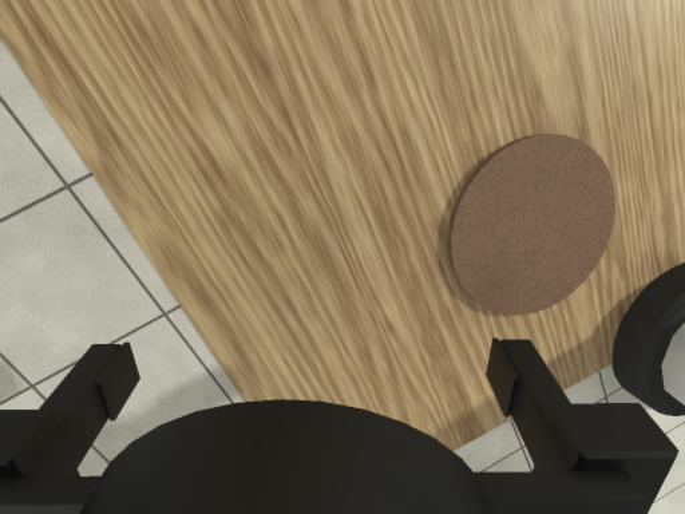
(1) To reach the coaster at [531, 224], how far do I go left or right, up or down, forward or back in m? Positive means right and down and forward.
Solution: (0.097, -0.013, 0.077)
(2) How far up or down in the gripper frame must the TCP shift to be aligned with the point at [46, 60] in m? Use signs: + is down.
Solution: -0.082
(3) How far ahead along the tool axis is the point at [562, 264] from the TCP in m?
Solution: 0.078
